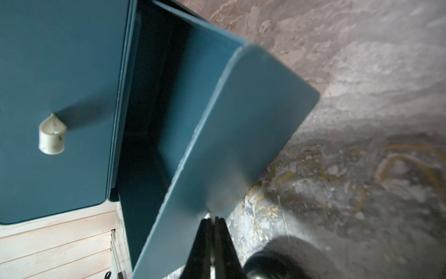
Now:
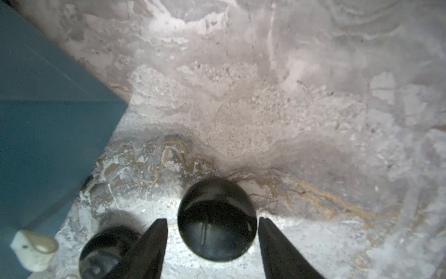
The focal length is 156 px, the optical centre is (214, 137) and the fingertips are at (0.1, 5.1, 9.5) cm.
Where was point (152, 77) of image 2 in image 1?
[368, 54]
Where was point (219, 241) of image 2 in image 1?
out of view
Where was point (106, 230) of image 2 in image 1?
[270, 252]
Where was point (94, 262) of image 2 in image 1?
out of view
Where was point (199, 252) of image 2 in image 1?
out of view
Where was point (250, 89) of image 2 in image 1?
out of view
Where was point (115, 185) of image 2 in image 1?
[287, 198]
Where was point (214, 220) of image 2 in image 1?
out of view
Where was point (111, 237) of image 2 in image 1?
[277, 263]
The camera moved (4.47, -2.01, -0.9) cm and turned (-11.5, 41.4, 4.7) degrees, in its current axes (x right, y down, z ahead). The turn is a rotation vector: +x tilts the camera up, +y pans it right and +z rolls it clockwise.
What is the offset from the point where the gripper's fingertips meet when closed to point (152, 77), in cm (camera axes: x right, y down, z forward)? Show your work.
In image 1: (368, 54)
Lens distortion: small
With the camera's turn undone = (368, 54) rotated by (11.5, -41.4, -4.7) degrees = (223, 36)
Disparity in x = 223 − 152 = 71 px
Pixels from centre = 223 − 214 = 9 px
Depth = (focal length × move right − pixels from centre × move ahead) / disparity = (156 × 4.47 − 9 × (-0.9)) / 71 = (697.32 − (-8.1)) / 71 = 705.42 / 71 = 9.9 cm
Right of the camera ≈ -3.9 cm
Down from the camera ≈ -3.5 cm
From the fingertips = (right, down, depth) − fingertips = (-3.9, -3.5, 9.9) − (0.1, 5.1, 9.5) = (-4.0, -8.6, 0.4) cm
Between the fingers? no
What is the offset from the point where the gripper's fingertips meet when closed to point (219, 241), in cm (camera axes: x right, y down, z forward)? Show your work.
In image 1: out of view, so can't triangulate
Depth ≈ 8.7 cm
Right of the camera ≈ 0.3 cm
Down from the camera ≈ 5.4 cm
From the fingertips = (right, down, depth) − fingertips = (0.3, 5.4, 8.7) − (0.1, 5.1, 9.5) = (0.2, 0.3, -0.8) cm
Between the fingers? yes
